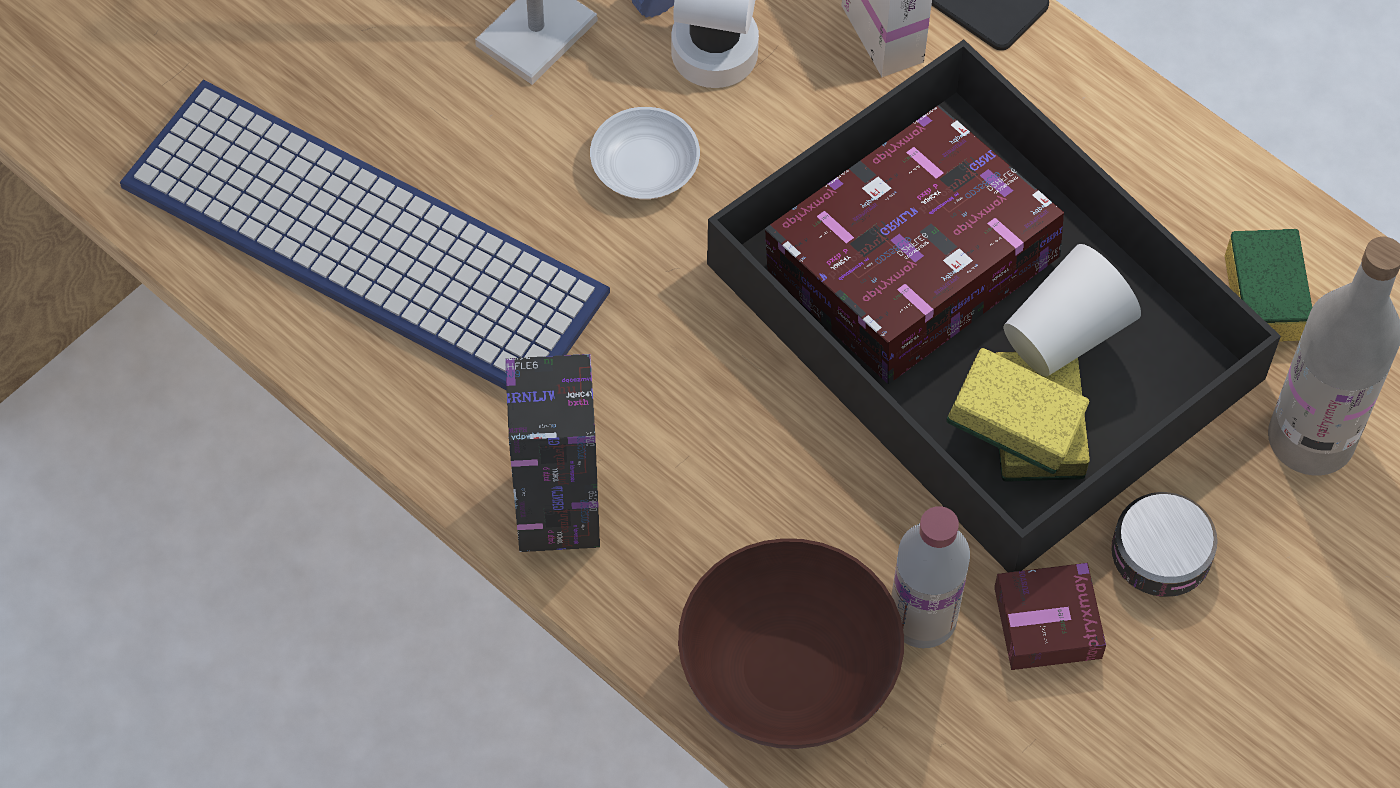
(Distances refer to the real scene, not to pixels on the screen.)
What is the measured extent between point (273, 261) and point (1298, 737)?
3.191 feet

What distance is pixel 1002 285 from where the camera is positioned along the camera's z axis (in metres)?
2.624

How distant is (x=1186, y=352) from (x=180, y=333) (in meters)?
1.452

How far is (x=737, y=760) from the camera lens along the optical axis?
245.0 centimetres

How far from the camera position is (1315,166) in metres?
3.771

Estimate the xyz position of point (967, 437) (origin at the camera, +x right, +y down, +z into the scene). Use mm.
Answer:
(230, 37, 2594)

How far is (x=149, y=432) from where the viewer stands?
357.0cm

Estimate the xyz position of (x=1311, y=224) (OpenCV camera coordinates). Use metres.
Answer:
(0.549, -0.152, 2.706)

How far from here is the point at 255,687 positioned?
3.413 metres

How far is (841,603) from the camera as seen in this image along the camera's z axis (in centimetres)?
249.6

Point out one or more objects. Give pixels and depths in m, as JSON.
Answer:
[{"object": "bowl", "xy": [791, 643], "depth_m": 2.497}, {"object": "sponge", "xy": [1271, 278], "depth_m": 2.631}]

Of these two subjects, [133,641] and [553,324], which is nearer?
[553,324]

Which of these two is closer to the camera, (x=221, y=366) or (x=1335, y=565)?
(x=1335, y=565)

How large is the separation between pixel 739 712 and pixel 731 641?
6.6 cm

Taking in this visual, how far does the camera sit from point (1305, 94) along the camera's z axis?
3.823m

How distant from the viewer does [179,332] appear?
363.7 cm

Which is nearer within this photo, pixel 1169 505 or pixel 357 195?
pixel 1169 505

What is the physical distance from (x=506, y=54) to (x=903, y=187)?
1.318ft
